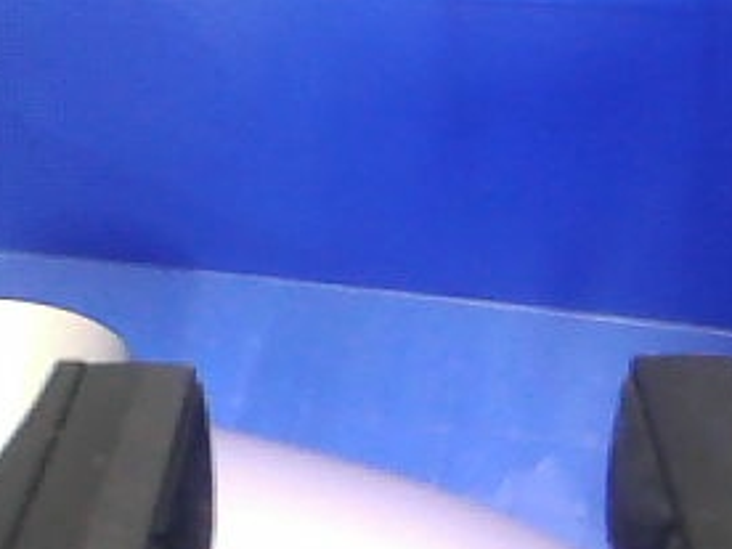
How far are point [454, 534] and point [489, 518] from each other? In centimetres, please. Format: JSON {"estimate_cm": 1.3}
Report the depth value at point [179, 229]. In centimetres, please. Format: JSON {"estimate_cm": 42.8}
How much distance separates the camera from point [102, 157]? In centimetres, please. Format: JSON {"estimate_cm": 40.6}
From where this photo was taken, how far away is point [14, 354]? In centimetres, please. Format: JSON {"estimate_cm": 34.8}
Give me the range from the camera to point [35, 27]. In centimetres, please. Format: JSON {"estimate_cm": 36.4}
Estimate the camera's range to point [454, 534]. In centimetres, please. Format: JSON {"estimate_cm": 31.7}
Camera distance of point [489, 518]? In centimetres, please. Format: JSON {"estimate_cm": 32.6}
